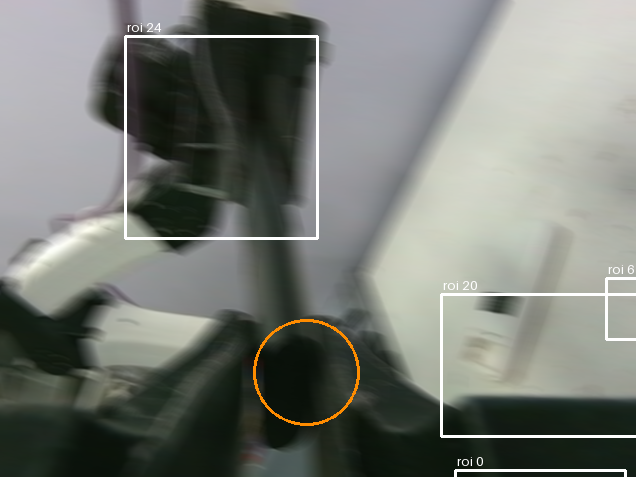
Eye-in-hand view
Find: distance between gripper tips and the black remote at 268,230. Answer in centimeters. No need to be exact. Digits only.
3
